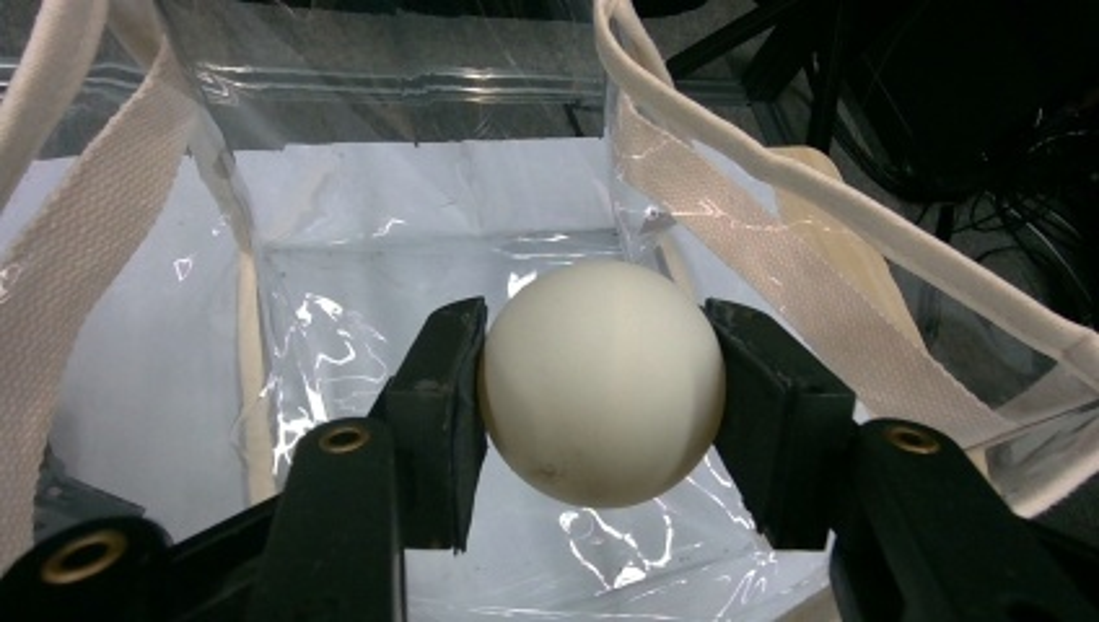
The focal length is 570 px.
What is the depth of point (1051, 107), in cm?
113.7
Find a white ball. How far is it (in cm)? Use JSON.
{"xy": [628, 392], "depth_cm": 7.8}
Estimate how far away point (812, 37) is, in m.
1.194
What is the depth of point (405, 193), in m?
0.332
